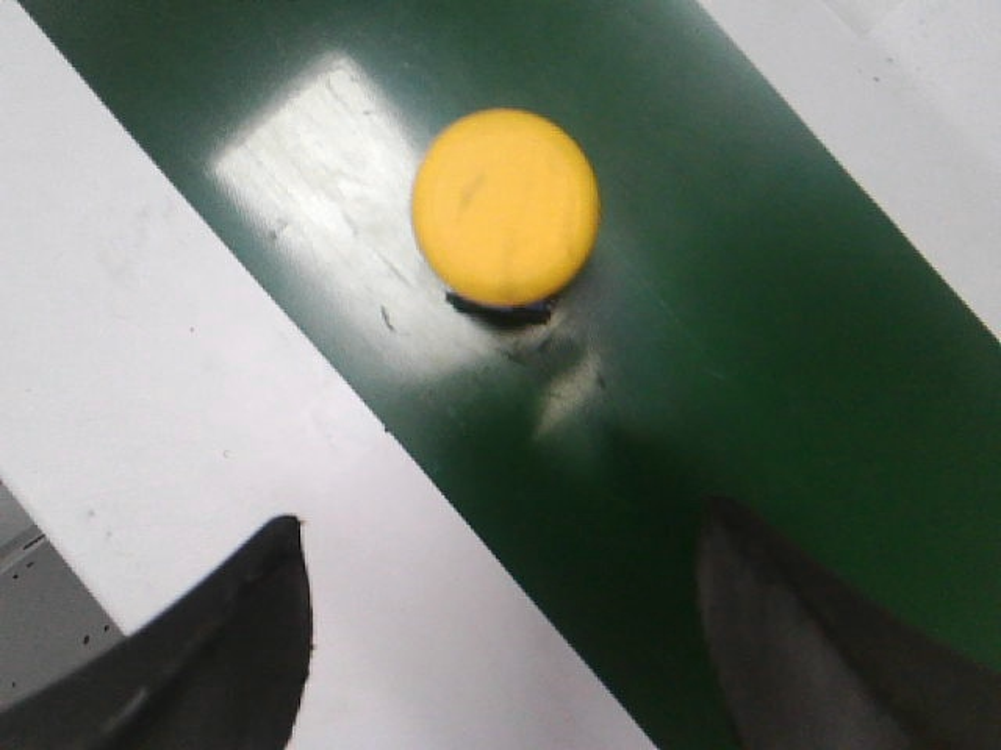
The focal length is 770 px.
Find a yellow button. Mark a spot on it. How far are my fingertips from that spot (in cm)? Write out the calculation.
Where the fingertips would meet: pixel (515, 568), depth ≈ 11.7 cm
Yellow button: pixel (505, 188), depth ≈ 15.8 cm
Ahead = object depth - fingertip depth = 15.8 - 11.7 = 4.1 cm
Right of the fingertips ≈ -0.1 cm
Down from the fingertips ≈ -6.7 cm
Distance = sqrt(ahead^2 + right^2 + down^2) = sqrt(4.1^2 + (-0.1)^2 + (-6.7)^2) = 7.9 cm
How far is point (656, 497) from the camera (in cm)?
22.1
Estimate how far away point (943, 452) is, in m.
0.216
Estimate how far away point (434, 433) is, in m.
0.226
